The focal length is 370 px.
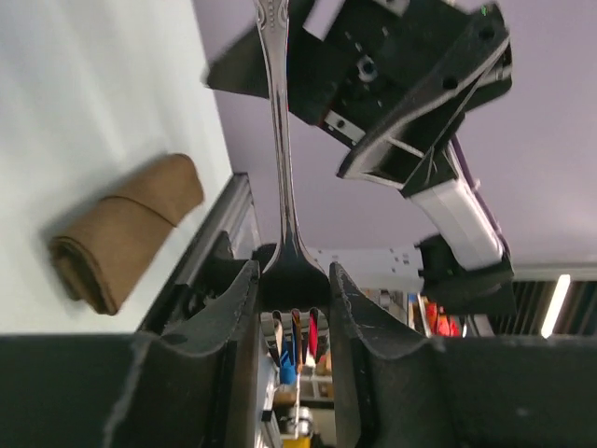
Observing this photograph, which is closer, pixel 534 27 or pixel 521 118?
pixel 534 27

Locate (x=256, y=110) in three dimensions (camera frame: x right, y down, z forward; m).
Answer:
(-0.092, -0.231, 0.764)

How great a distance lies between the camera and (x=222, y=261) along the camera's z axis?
0.611 meters

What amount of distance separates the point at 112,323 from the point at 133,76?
278mm

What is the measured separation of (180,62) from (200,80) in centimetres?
6.8

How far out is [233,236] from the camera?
2.406 feet

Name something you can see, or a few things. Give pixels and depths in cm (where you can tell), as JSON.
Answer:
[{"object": "handle", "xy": [277, 112]}, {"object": "folded roll", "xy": [121, 233], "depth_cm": 34.2}]

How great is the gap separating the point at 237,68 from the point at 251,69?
0.038 feet

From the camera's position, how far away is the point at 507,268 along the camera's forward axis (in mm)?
469

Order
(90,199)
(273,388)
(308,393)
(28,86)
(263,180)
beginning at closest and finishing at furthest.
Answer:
(28,86), (90,199), (263,180), (273,388), (308,393)

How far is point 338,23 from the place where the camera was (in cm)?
23.7

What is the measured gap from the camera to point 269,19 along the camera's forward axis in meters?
0.109

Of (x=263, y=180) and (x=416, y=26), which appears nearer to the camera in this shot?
(x=416, y=26)

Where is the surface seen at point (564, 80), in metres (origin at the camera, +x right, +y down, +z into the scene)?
(0.453, -0.238, 0.618)

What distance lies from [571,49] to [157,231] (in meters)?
0.694

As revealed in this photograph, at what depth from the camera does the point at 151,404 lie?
0.038 m

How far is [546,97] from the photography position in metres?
0.636

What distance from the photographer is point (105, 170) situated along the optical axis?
14.44 inches
